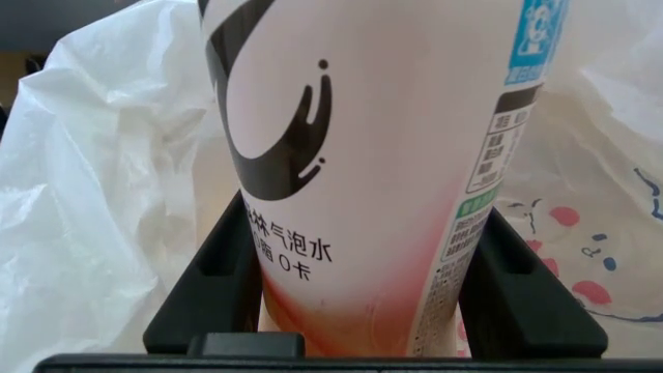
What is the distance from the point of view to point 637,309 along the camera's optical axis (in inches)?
7.28

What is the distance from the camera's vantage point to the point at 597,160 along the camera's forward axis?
188mm

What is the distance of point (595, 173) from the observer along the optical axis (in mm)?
196

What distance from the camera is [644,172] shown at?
0.176 meters

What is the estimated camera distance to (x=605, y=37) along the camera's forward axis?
147 mm

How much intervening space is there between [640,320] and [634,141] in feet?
0.311

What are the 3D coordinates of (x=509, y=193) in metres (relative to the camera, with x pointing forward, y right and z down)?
(0.241, 0.125, 0.005)

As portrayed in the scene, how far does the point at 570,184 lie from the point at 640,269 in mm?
60

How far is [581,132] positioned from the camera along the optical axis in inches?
7.19

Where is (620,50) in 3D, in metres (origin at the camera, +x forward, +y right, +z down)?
(0.148, 0.125, -0.059)

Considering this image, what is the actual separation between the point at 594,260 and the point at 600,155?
71 millimetres

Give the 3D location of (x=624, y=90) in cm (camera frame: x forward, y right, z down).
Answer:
(15.8, 13.5, -4.5)

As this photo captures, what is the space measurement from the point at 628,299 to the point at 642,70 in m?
0.125

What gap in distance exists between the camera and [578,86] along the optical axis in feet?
0.545

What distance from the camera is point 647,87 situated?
15.3 cm

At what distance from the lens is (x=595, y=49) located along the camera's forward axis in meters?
0.152

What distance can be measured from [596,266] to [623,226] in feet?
0.094
